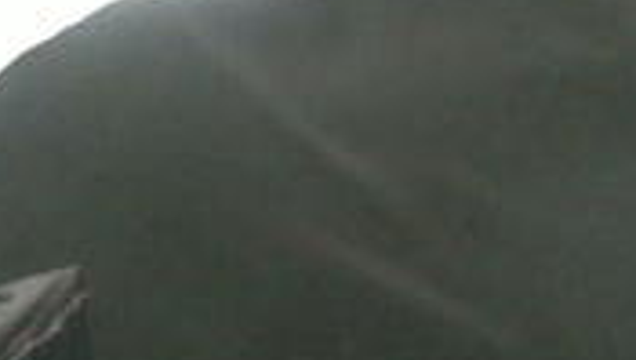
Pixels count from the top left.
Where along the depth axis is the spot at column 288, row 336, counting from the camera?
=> Somewhere near 6.9 inches.
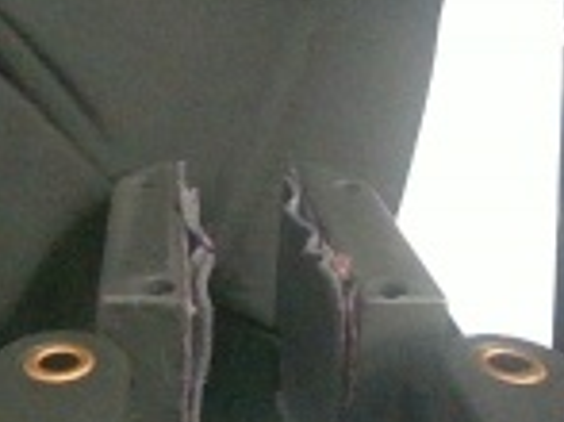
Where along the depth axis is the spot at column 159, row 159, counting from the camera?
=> Somewhere near 5.2 inches.
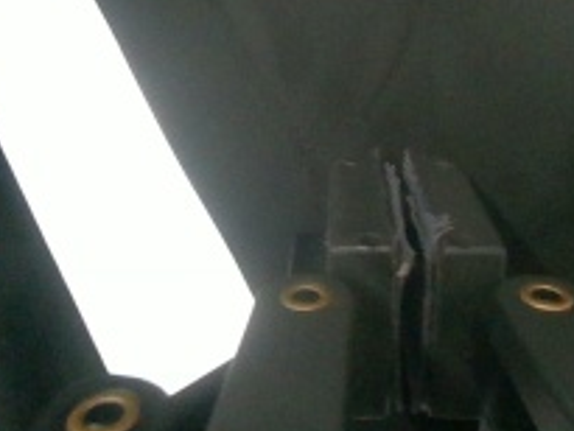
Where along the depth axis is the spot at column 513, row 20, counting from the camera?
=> Somewhere near 4.7 inches.
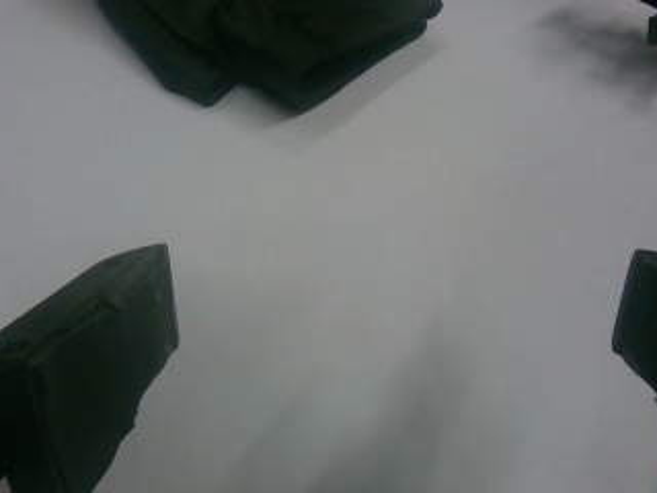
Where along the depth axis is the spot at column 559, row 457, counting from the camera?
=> Somewhere near 5.7 inches.
